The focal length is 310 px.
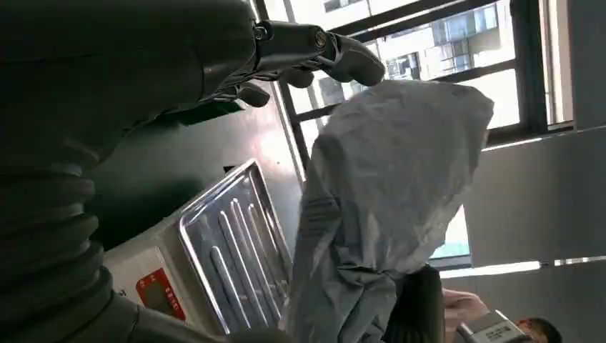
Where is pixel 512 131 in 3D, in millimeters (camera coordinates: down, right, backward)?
(-343, 1666, -2474)

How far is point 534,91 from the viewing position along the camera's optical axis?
237.8cm

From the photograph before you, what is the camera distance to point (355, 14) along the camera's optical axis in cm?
258.0

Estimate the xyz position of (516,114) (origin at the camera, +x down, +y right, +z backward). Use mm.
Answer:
(-473, 1679, -2449)

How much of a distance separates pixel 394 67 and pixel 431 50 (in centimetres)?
32.4

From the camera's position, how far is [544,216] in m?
2.503

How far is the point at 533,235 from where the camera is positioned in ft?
8.376

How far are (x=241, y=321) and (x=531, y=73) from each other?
2.846 m

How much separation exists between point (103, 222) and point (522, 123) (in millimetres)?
2925

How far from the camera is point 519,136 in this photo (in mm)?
2468

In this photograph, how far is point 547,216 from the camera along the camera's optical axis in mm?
2497

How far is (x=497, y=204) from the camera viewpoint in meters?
2.585

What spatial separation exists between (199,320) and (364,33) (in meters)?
2.716

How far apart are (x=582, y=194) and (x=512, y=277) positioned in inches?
34.52

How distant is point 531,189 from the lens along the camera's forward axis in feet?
8.169

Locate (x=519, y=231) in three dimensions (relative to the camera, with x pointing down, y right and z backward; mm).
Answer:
(494, 1791, -2576)

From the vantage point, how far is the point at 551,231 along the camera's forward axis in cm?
251.1

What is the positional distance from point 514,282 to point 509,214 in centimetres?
62.4
